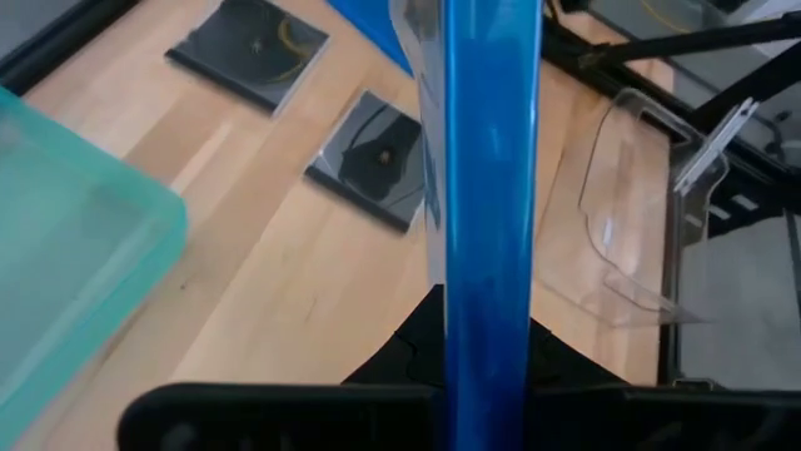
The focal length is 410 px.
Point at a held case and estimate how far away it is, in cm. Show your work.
Pixel: (491, 188)
Endpoints: (446, 225), (532, 225)
Apparent size = 532 - 446 = 86 px
True size: about 1.3 cm
Distance from the camera = focal length * true size / apparent size = 410 * 1.3 / 86 = 6.2 cm
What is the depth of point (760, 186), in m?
0.672
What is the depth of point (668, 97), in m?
0.670
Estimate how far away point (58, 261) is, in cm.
32.2
